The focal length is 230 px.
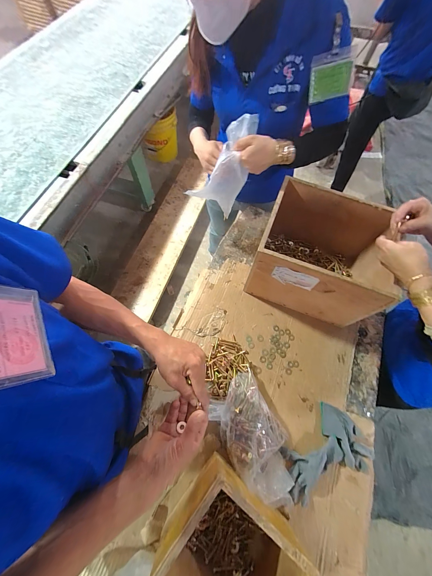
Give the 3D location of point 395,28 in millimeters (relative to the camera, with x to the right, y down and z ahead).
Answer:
(780, -1126, 1003)

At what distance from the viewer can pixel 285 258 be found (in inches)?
20.34

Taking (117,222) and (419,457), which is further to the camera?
(117,222)

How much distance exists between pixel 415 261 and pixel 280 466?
51.7 centimetres

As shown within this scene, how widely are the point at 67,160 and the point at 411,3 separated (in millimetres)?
1573

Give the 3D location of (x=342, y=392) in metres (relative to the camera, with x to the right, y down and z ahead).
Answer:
(0.344, 0.284, 0.627)

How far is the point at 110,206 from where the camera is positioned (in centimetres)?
176.0

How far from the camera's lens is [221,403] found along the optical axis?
0.565 meters

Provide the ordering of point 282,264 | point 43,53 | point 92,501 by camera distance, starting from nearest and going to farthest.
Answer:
point 92,501, point 282,264, point 43,53

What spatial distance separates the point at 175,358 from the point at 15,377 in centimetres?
22.7

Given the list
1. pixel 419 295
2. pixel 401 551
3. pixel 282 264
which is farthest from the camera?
pixel 401 551

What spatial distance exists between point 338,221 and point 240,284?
342 millimetres

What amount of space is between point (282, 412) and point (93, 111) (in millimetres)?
1525

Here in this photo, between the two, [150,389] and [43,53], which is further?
[43,53]

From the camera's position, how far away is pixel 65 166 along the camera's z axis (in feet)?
3.336

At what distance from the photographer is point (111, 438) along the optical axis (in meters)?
0.389

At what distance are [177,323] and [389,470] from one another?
4.389 ft

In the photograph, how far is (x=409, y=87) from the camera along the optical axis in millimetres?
1091

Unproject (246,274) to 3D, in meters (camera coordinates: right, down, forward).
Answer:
(0.099, -0.046, 0.760)

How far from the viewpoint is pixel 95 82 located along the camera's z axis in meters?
1.230

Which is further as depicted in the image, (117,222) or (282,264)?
(117,222)

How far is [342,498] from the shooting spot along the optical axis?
53.0 centimetres

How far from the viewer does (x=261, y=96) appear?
0.571 m
